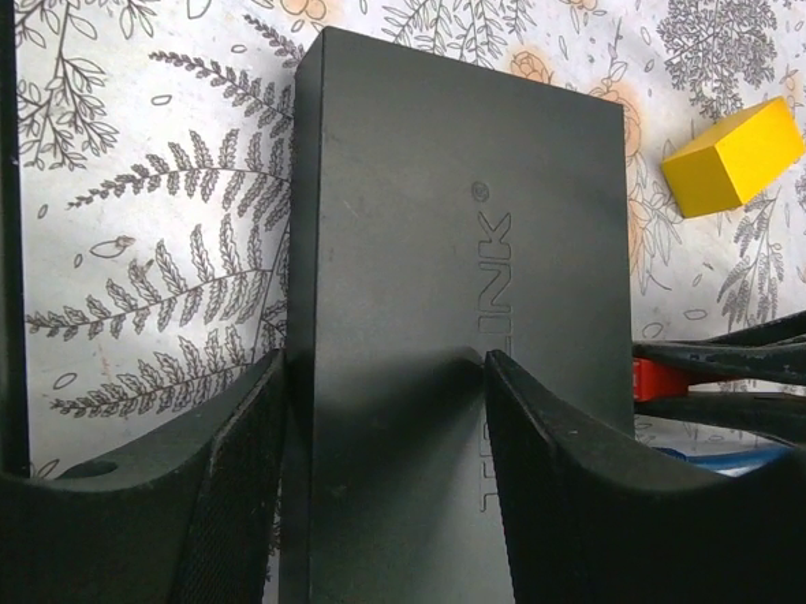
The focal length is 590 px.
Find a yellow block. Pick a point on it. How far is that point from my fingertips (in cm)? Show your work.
Where the fingertips would meet: at (393, 356), depth ≈ 14.9 cm
Yellow block: at (726, 166), depth ≈ 20.5 cm
Forward = object depth - fingertip depth = 20.5 - 14.9 = 5.6 cm
Right of the fingertips ≈ 11.6 cm
Down from the fingertips ≈ -6.0 cm
Distance = sqrt(forward^2 + right^2 + down^2) = sqrt(5.6^2 + 11.6^2 + (-6.0)^2) = 14.2 cm
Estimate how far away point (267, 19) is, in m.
0.162
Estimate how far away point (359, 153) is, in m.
0.143
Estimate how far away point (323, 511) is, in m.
0.129
